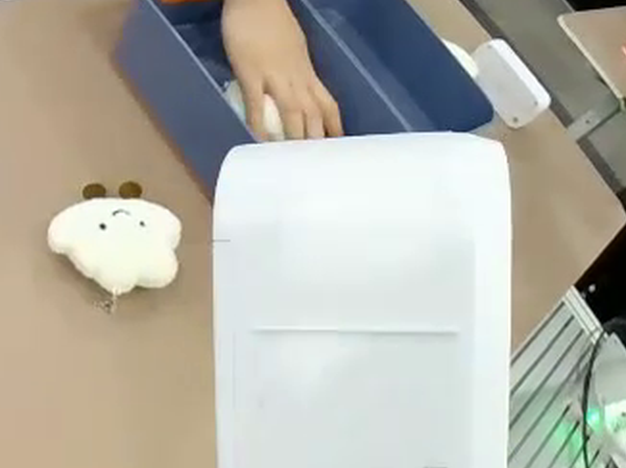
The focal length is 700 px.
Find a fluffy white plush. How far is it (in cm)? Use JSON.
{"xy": [112, 236], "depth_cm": 49.1}
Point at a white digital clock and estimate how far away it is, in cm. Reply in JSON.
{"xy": [361, 413], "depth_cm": 10.0}
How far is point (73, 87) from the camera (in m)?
0.58
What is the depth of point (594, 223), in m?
1.06
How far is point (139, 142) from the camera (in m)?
0.60
